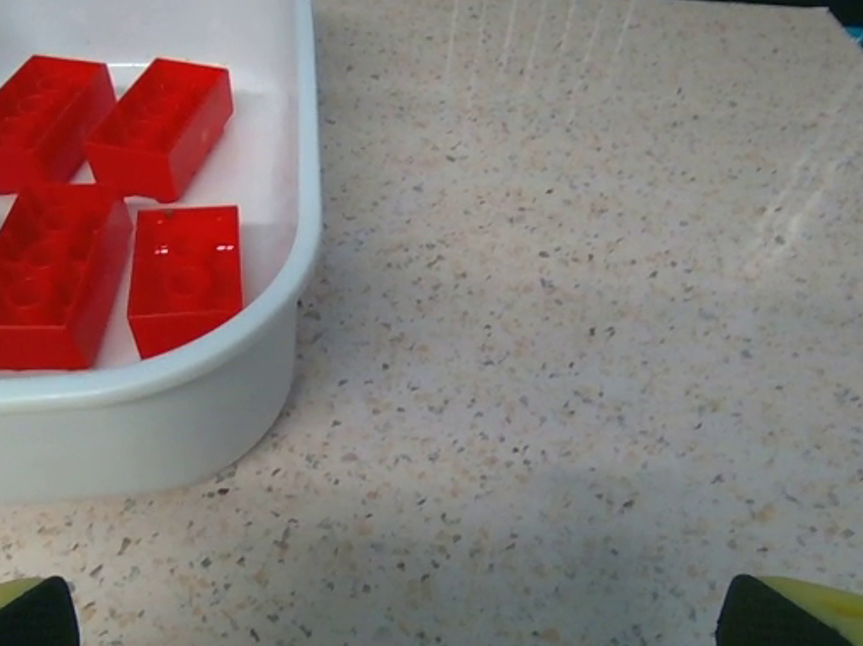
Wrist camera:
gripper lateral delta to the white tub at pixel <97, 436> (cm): left 6.2
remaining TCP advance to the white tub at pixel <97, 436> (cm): 4.8
